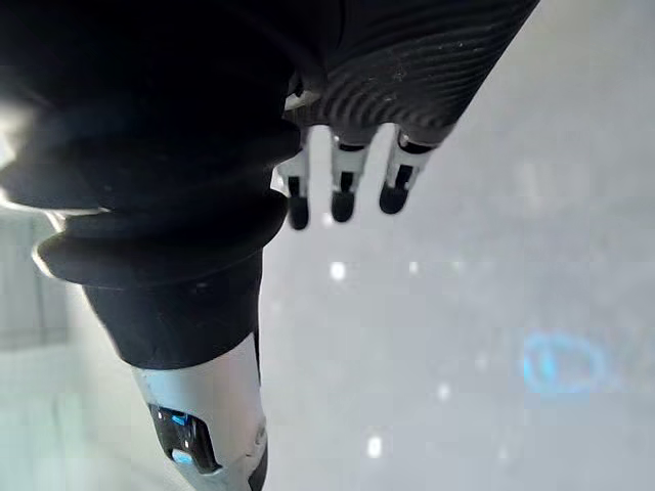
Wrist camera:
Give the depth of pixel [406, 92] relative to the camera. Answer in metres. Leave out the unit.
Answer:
0.080
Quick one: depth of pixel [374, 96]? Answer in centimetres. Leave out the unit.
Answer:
8.1
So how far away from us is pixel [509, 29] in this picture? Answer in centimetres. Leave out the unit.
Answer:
6.4
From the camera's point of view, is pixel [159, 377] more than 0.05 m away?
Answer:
Yes.
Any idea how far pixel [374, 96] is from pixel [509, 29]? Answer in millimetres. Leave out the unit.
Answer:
31
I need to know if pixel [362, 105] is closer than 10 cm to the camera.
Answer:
Yes.
